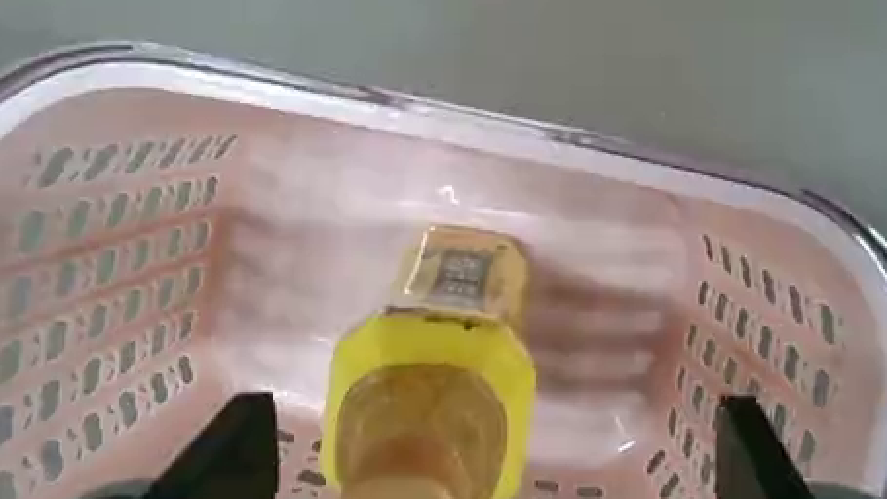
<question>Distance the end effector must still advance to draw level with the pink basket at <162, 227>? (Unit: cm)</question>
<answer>16 cm</answer>
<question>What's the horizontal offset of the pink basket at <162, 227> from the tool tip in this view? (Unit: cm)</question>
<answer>left 16 cm</answer>
